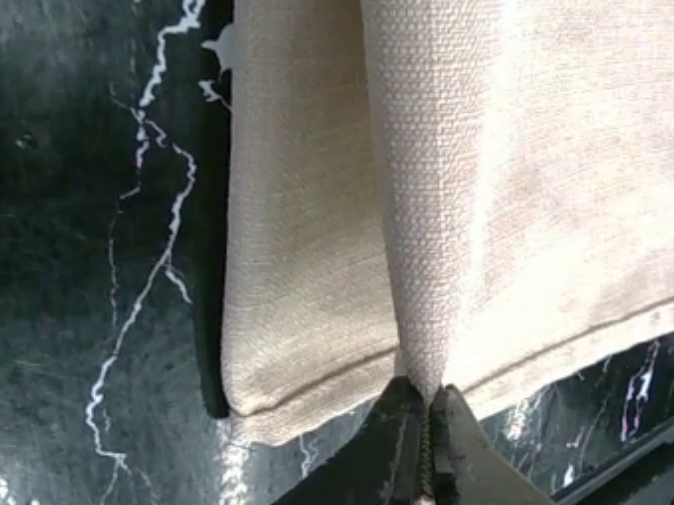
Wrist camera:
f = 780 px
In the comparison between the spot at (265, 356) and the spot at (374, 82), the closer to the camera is the spot at (374, 82).
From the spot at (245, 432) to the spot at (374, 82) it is 0.094 meters.
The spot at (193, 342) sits 0.172 meters from the camera.
